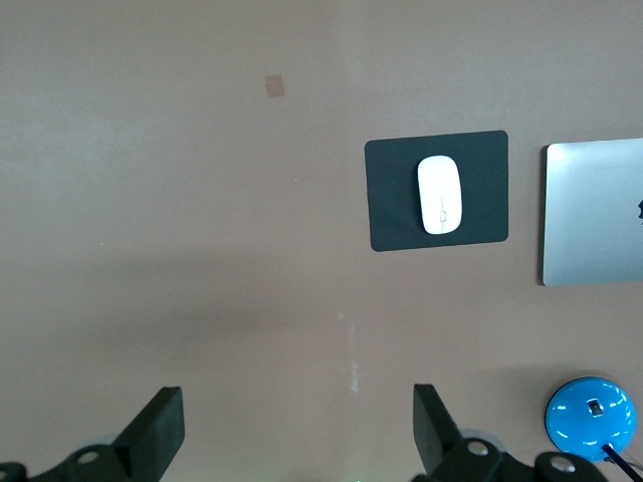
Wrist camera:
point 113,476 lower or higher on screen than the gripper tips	Lower.
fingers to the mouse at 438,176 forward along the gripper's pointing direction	39.6 centimeters.
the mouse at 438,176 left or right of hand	Right.
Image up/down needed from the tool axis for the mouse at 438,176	Up.
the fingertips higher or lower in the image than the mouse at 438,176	Lower.
